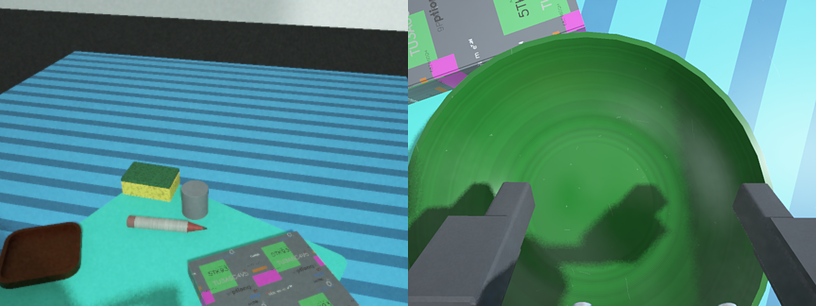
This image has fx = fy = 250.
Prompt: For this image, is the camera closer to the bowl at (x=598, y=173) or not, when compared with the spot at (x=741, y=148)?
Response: Nope

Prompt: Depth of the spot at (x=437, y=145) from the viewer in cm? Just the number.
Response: 13.5

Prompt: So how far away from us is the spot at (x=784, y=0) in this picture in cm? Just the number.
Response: 17.4

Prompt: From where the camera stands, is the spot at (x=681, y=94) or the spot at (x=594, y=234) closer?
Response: spot at (x=681, y=94)

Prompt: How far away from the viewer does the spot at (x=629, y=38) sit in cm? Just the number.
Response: 12.7

